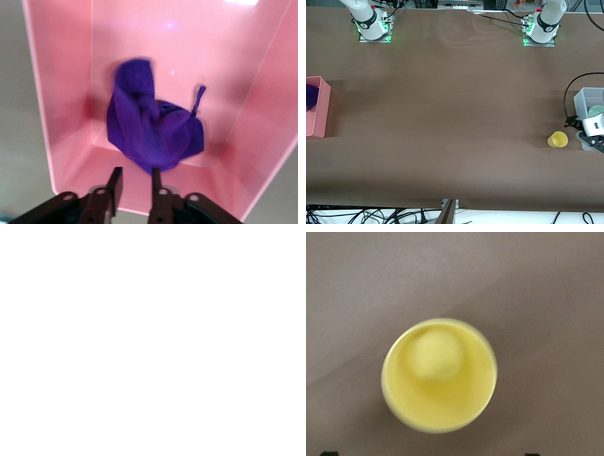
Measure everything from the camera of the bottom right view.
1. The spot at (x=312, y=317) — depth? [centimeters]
27.2 cm
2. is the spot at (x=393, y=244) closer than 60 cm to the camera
yes
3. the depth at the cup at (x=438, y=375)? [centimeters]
29.0 cm
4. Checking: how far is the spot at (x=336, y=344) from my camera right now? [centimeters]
27.8 cm
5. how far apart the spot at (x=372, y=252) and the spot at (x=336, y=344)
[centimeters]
8.7 cm
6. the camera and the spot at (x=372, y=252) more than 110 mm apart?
yes
